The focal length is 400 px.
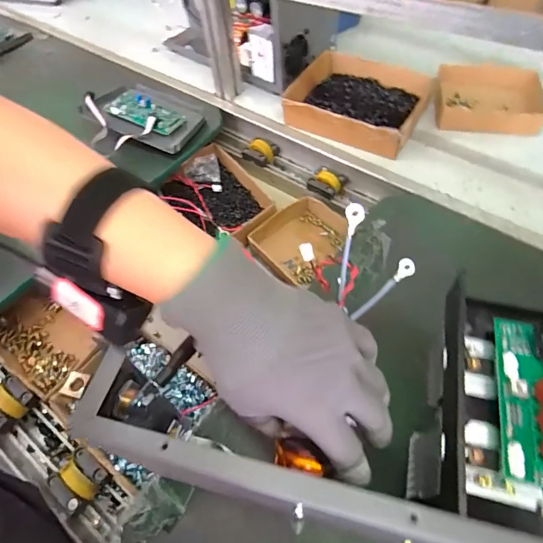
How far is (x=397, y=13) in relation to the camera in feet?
1.51

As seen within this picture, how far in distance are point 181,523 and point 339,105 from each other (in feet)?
2.26

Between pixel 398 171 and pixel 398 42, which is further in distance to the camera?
pixel 398 42

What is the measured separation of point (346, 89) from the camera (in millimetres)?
753

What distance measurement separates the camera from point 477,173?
634mm

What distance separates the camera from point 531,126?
670 mm

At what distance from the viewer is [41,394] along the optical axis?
1.690 ft

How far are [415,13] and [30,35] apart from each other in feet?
3.36

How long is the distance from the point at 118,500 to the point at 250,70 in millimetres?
765

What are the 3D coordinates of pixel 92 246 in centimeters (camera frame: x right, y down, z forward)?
(-9.3, -1.3, 20.8)

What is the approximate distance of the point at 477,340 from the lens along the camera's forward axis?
31.3 cm

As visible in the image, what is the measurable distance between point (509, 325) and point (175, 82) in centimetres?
81.3

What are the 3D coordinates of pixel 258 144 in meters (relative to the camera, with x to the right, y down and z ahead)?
(-0.024, -0.242, 0.756)

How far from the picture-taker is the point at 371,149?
0.67 metres

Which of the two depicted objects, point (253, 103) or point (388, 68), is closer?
point (388, 68)

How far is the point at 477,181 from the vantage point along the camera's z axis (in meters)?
0.62

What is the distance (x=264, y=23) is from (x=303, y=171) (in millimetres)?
290

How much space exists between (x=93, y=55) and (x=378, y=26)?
26.87 inches

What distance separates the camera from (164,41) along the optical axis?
0.92 metres

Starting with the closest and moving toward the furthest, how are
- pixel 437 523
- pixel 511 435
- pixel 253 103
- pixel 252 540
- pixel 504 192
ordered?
pixel 437 523 → pixel 511 435 → pixel 252 540 → pixel 504 192 → pixel 253 103

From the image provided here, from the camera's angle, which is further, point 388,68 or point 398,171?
point 388,68

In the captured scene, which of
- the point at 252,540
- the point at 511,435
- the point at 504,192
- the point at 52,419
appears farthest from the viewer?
the point at 504,192

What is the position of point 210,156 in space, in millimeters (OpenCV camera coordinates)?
(-115, -219, 754)
